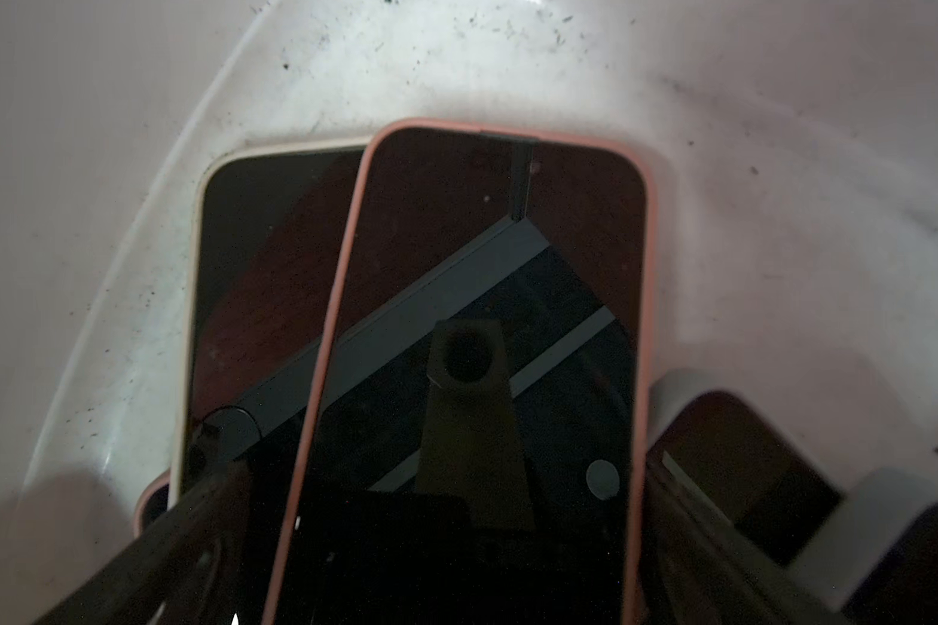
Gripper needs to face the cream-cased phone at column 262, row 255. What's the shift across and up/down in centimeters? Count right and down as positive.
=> (-5.0, -3.7)
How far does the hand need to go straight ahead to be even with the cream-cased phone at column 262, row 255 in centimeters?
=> 4.4
